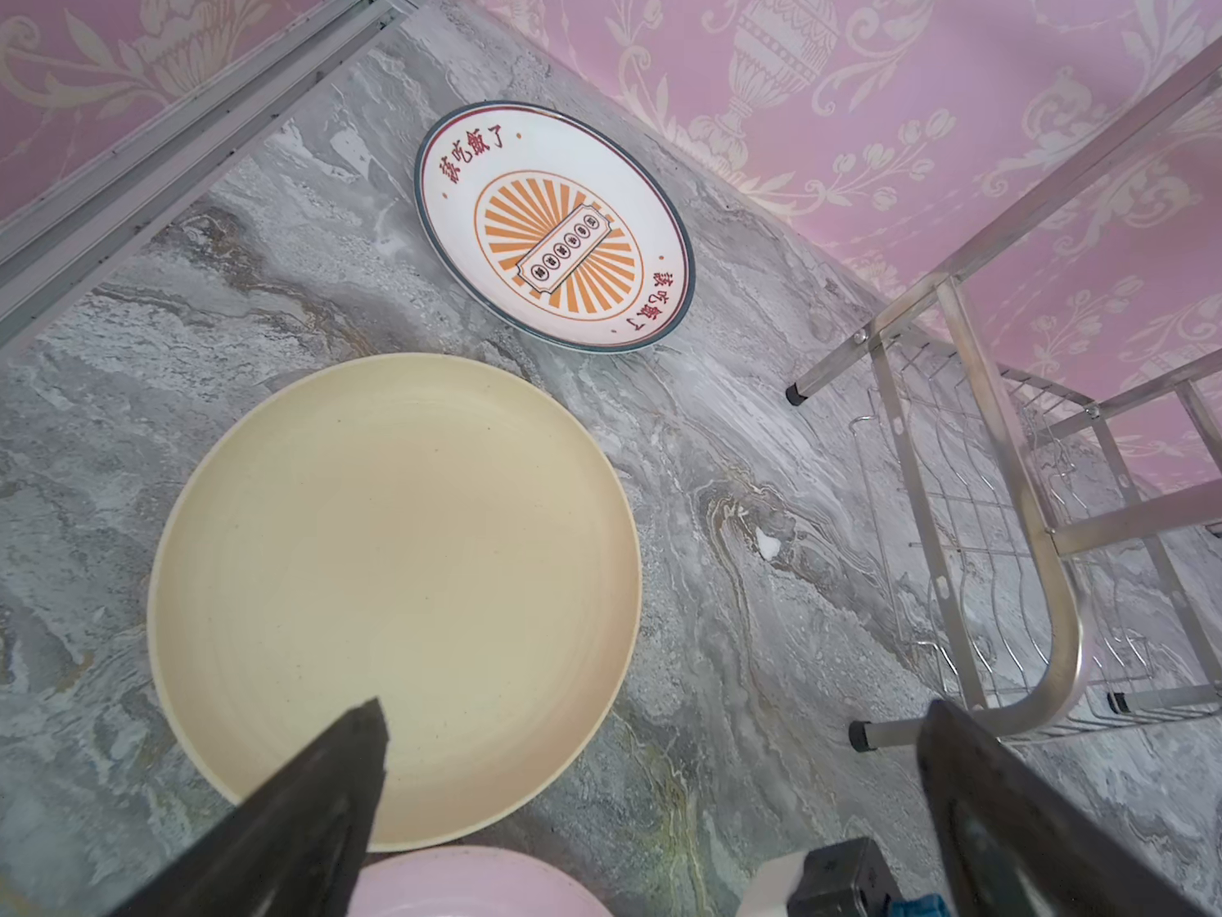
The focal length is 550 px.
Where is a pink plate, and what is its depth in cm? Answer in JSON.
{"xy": [464, 881], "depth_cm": 20.9}
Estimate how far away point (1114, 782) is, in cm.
43.9
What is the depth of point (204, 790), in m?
0.20
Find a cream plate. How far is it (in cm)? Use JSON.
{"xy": [399, 550], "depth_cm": 26.1}
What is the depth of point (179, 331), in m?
0.26
